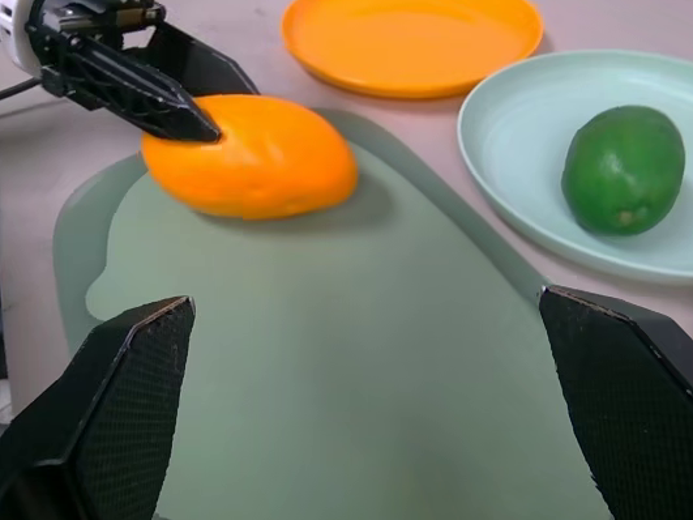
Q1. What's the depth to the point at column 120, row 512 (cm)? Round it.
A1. approx. 6 cm

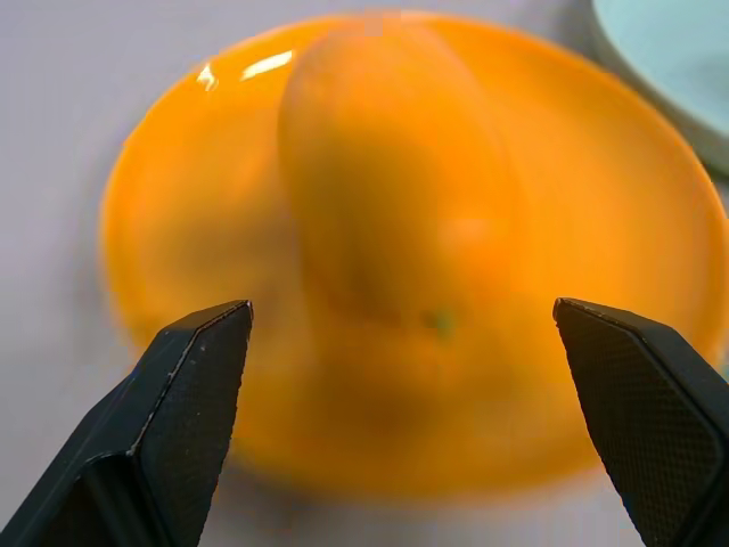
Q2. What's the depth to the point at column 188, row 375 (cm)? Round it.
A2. approx. 7 cm

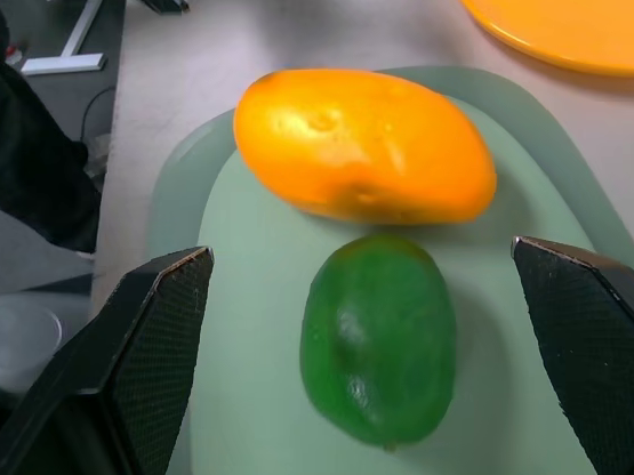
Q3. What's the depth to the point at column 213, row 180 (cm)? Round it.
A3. approx. 23 cm

